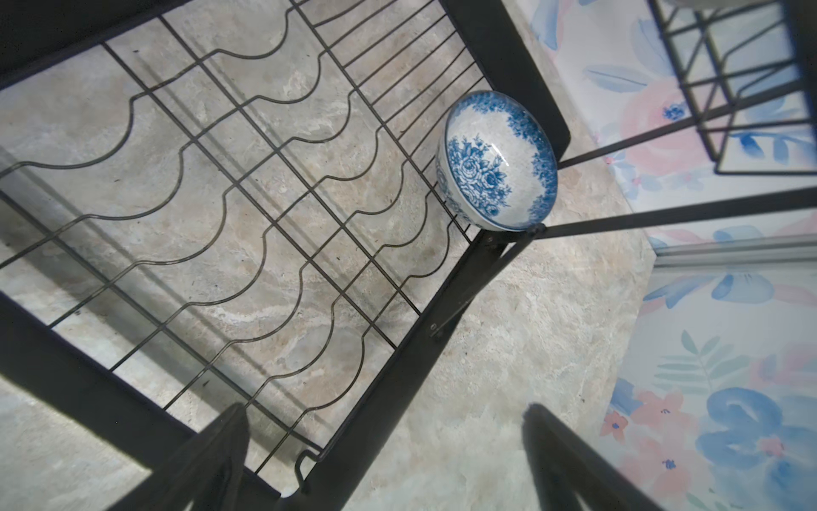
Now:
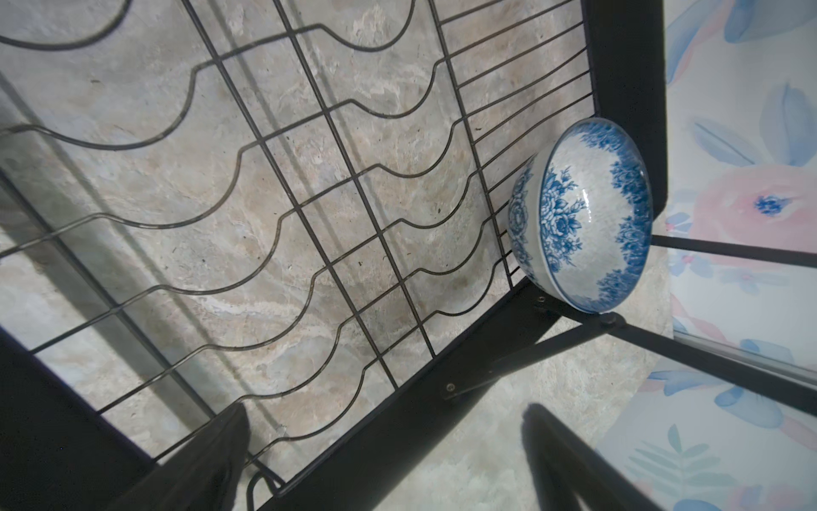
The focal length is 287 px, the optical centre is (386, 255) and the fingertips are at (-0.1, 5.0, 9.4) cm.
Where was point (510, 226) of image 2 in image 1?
[441, 188]
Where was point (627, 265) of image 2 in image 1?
[546, 189]
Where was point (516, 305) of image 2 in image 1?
[475, 252]
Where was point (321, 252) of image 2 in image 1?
[303, 254]
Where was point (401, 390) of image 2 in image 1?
[399, 348]
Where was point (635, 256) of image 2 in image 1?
[549, 180]
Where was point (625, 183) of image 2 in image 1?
[522, 130]
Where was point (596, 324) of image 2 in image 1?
[526, 235]
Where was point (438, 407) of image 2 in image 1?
[426, 344]
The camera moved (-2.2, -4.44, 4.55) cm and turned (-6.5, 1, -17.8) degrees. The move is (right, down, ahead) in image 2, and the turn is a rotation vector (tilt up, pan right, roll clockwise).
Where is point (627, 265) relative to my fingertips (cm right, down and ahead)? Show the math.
Same point in image 1: (546, 189)
Lens distortion: small
Corrected for the turn = (546, 189) rotated by (6.5, -1, 17.8) degrees = (561, 208)
Shift in x = 561 - 627 = -66 px
Pixels from centre = 561 - 386 = 175 px
Depth = (focal length · move right - pixels from centre · move ahead) / shift = (287 · (-2.2) - 175 · 4.55) / (-66) = (-631.4 - 796.25) / (-66) = -1427.65 / (-66) = 21.6 cm
Right of the camera ≈ 18.3 cm
Down from the camera ≈ 0.7 cm
Offset = (right, down, depth) - fingertips = (18.3, 0.7, 21.6) - (-0.1, 5.0, 9.4) = (18.4, -4.3, 12.2) cm
Between the fingers? no
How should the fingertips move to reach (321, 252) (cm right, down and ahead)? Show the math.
Same point in image 1: (303, 254)
Lens distortion: small
Corrected for the turn = (303, 254) rotated by (6.5, -1, 17.8) degrees = (306, 195)
Shift in y = 195 - 252 = -57 px
Pixels from centre = 195 - 255 = -60 px
Depth = (focal length · move down - pixels from centre · move ahead) / shift = (287 · (-4.44) - (-60) · 4.55) / (-57) = (-1274.28 - (-273)) / (-57) = -1001.28 / (-57) = 17.6 cm
Right of the camera = (x - centre x) · depth / focal length = (321 - 386) · 17.6 / 287 = -4.0 cm
Down from the camera = (y - centre y) · depth / focal length = (252 - 255) · 17.6 / 287 = -0.2 cm
Offset = (right, down, depth) - fingertips = (-4.0, -0.2, 17.6) - (-0.1, 5.0, 9.4) = (-3.9, -5.2, 8.2) cm
Between the fingers? no
